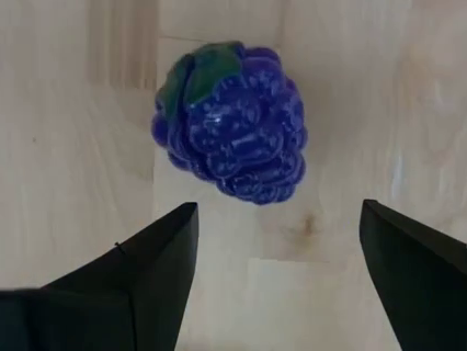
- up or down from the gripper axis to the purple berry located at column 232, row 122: up
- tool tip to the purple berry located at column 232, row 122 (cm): 3
